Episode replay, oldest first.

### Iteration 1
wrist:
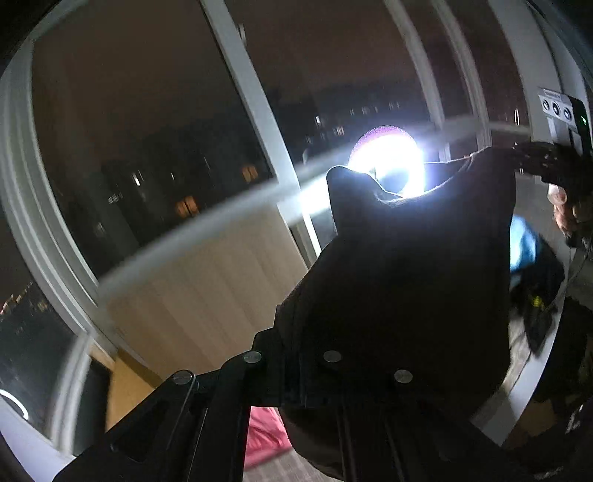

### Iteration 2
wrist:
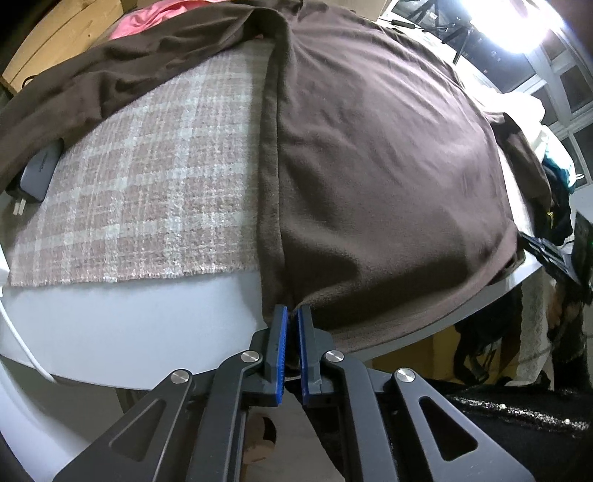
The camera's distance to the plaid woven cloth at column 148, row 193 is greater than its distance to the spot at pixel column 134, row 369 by 0.023 m.
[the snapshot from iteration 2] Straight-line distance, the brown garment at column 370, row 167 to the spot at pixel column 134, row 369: 0.224 m.
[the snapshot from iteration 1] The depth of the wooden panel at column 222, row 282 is 0.546 m.
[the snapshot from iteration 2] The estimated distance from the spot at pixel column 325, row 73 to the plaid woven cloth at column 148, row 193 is 0.189 m.
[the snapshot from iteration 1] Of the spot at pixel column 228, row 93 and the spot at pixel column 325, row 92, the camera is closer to the spot at pixel column 228, row 93.
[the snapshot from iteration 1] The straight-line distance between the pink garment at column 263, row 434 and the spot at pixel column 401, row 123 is 1.082 m.
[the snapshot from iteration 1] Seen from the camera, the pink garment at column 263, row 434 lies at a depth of 0.418 m.
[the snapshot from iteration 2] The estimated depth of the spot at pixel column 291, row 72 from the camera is 0.160 m.
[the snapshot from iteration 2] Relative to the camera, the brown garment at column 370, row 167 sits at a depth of 0.160 m.
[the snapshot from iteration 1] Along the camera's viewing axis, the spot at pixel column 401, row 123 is 0.698 m out.
